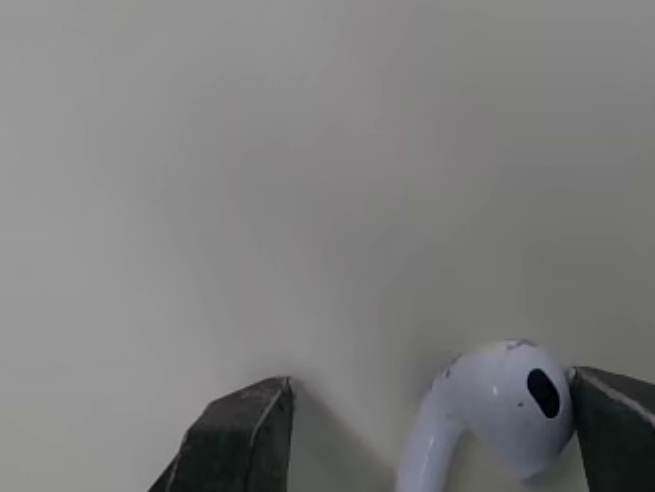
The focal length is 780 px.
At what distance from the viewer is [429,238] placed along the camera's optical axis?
0.109 meters

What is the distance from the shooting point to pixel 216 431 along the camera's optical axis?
0.255 feet

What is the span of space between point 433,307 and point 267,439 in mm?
35

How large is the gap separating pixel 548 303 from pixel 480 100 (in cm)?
3.0

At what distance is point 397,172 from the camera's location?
0.363 ft

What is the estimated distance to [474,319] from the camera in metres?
0.106

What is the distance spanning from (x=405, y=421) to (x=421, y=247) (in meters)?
0.024

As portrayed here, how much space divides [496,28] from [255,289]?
0.167 ft

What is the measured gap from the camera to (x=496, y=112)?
11.1 centimetres

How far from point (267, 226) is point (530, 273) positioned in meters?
0.037

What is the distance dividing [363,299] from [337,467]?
23mm

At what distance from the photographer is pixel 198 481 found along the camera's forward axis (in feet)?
0.232

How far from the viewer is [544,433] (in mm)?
94

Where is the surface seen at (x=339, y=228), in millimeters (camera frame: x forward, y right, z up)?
(110, 2, 2)

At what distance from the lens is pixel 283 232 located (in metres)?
0.110

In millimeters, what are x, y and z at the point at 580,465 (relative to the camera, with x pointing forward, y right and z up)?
(101, 34, -30)

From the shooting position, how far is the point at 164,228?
0.112m

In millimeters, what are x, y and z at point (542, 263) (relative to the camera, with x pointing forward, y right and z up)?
(107, 30, -2)
